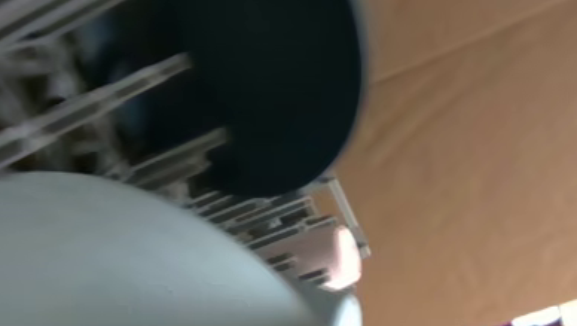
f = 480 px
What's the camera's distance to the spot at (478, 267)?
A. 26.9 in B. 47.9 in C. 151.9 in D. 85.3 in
A
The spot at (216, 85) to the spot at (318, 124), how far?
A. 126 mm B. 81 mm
B
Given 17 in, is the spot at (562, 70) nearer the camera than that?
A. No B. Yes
A
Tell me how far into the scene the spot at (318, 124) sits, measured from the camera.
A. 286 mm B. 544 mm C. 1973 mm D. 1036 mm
A
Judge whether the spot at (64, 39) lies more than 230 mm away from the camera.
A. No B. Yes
B
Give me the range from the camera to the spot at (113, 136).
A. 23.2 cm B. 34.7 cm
B
